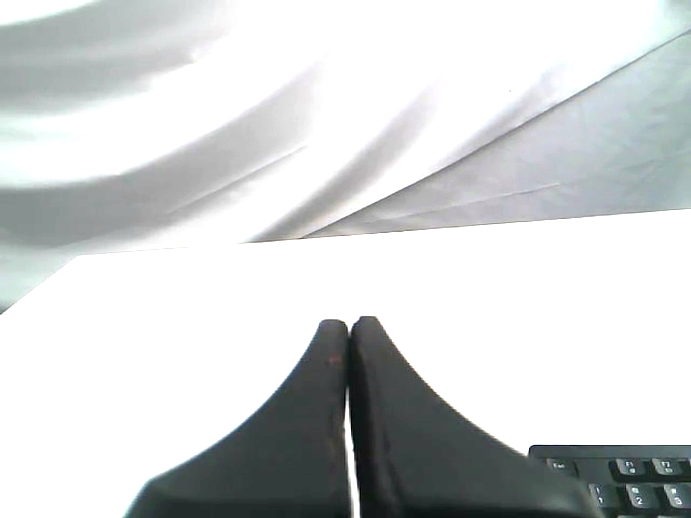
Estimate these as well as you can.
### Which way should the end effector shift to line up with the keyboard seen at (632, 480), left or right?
That's right.

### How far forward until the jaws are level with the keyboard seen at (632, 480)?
4.7 inches.

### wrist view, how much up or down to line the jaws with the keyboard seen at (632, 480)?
5.8 inches down.

